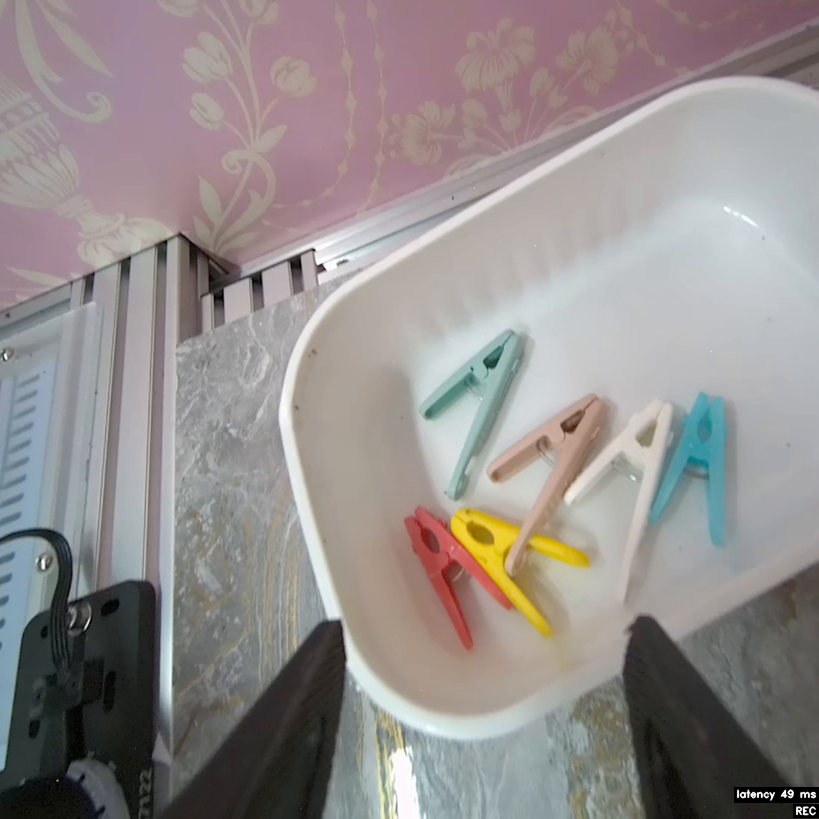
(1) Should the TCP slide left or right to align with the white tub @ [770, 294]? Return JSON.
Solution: {"estimate": "right"}
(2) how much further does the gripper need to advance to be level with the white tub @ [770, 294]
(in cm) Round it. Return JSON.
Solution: {"estimate_cm": 16}
